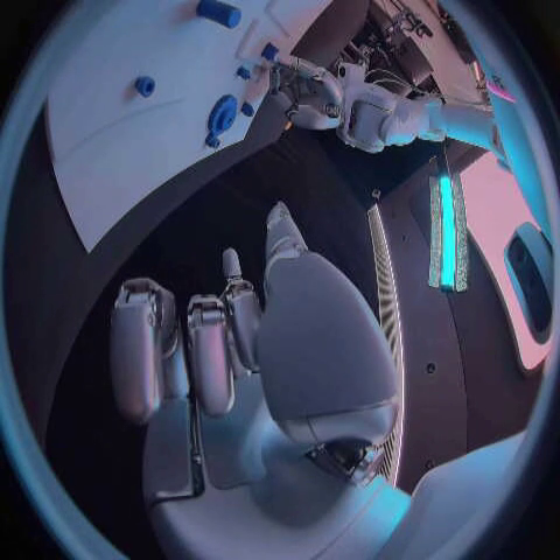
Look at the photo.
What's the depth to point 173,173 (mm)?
201 mm
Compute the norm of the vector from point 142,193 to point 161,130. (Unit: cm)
7.8 cm
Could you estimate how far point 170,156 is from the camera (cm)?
17.1 cm
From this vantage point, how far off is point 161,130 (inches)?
4.8 in
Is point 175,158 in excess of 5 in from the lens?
yep
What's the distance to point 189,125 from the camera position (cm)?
16.0 cm
